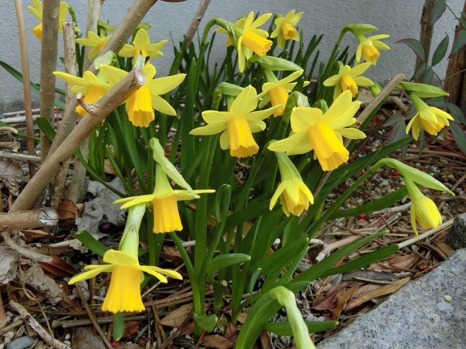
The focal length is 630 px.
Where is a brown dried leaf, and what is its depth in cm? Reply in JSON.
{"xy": [377, 293], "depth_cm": 70.8}
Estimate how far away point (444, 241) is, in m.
0.797
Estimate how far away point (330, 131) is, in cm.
53.0
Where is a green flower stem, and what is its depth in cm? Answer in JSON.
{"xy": [193, 280], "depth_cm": 61.3}
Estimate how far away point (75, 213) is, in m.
0.758
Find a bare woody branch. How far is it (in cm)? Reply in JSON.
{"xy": [79, 137], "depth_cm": 57.5}
